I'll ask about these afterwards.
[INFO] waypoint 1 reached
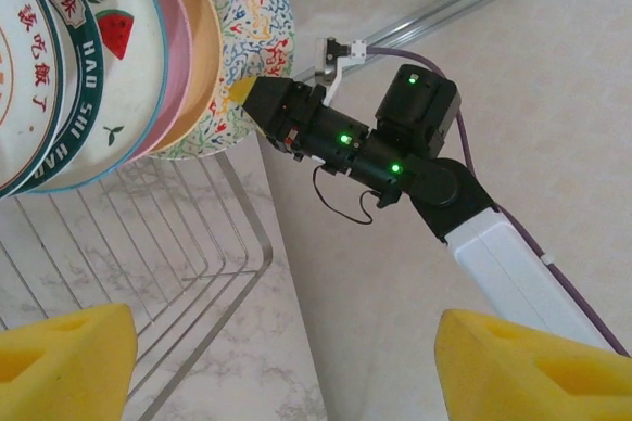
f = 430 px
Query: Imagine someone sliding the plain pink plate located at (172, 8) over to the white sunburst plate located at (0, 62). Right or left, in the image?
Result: left
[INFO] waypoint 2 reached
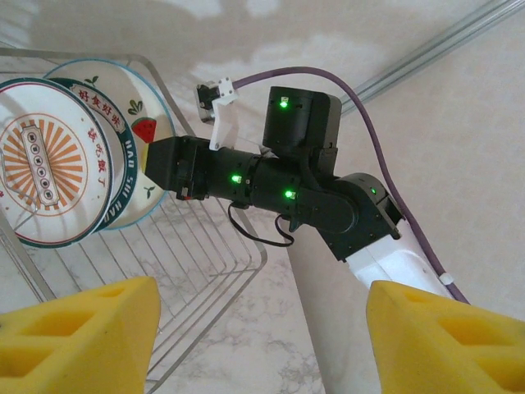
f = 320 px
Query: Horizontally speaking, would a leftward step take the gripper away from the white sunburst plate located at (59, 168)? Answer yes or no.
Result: no
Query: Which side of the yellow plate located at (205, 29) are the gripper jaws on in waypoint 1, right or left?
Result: right
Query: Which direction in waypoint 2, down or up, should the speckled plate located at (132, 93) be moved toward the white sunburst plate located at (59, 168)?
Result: down
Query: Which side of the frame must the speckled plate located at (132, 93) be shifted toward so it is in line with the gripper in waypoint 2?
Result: right
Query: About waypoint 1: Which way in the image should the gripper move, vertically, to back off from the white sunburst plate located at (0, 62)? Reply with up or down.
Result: down
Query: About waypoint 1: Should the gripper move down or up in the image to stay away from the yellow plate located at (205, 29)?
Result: down
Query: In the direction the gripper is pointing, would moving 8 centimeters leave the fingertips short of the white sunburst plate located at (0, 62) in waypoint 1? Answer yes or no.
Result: yes
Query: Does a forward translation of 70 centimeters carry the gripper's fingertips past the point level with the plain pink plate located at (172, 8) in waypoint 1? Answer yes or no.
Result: yes
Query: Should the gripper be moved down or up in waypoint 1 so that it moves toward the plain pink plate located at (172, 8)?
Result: up
